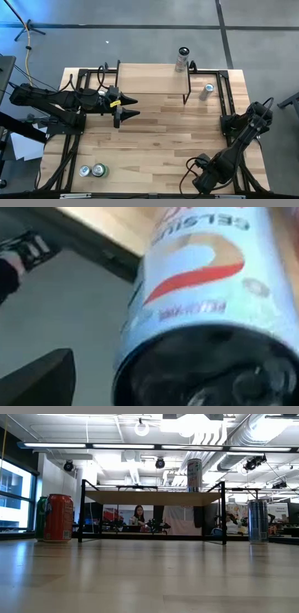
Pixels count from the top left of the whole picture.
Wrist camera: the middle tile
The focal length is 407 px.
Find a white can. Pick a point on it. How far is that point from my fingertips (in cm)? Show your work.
Where the fingertips would meet: pixel (230, 364), depth ~ 10.9 cm
White can: pixel (213, 321), depth ~ 10.0 cm
Ahead = object depth - fingertip depth = 10.0 - 10.9 = -0.9 cm
Right of the fingertips ~ -0.5 cm
Down from the fingertips ~ -1.2 cm
Distance = sqrt(ahead**2 + right**2 + down**2) = sqrt((-0.9)**2 + (-0.5)**2 + (-1.2)**2) = 1.6 cm
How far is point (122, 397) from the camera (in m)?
0.113
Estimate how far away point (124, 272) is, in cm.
27.4
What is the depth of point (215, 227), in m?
0.137
